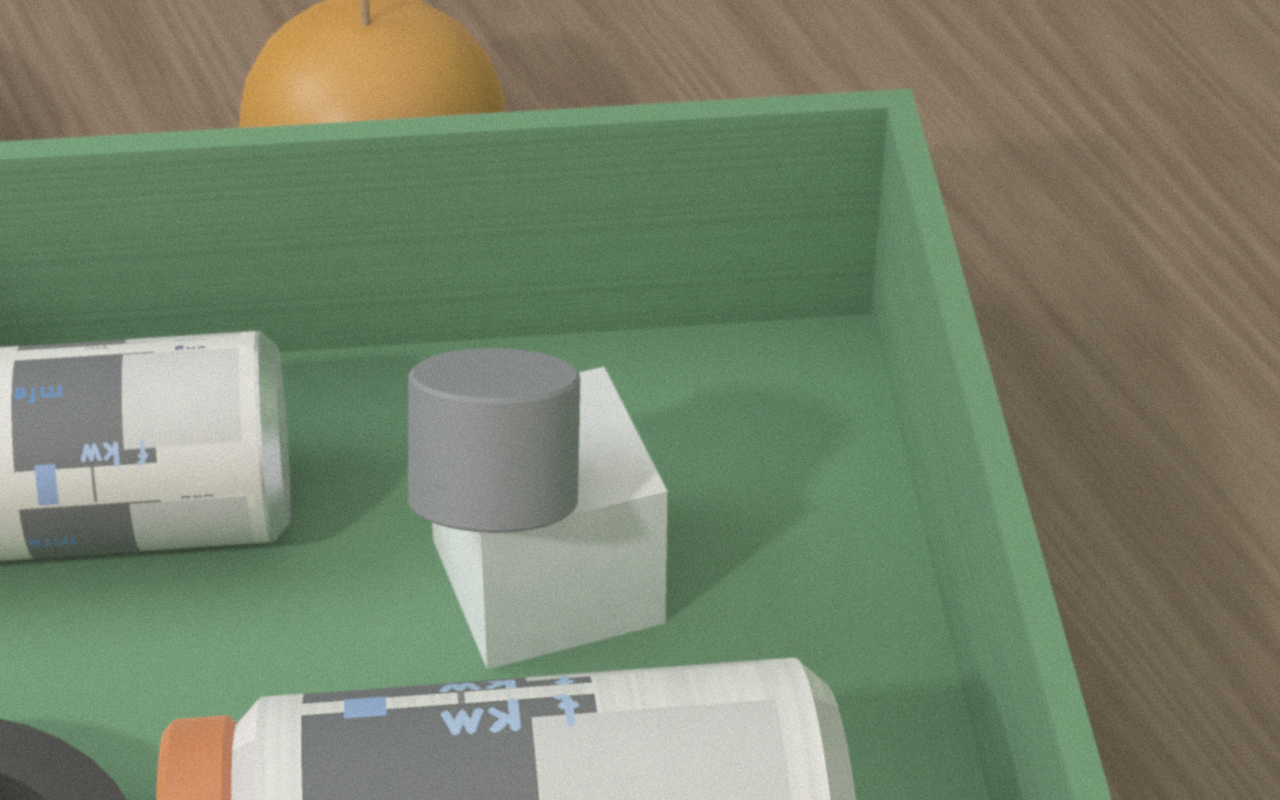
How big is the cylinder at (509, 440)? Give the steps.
Actual size ≈ 3.8 cm
Edge pixels: (409, 439), (578, 441)
Size in pixels = √((578 - 409)² + (441 - 439)²) = 169 px
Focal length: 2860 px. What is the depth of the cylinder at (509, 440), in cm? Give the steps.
Distance = focal length × actual size / size in pixels = 2860 × 3.8 / 169 = 64.3 cm
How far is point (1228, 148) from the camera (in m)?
0.857
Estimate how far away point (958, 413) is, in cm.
67.7
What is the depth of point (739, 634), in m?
0.709
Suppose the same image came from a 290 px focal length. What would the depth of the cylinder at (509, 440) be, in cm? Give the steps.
Distance = focal length × actual size / size in pixels = 290 × 3.8 / 169 = 6.5 cm
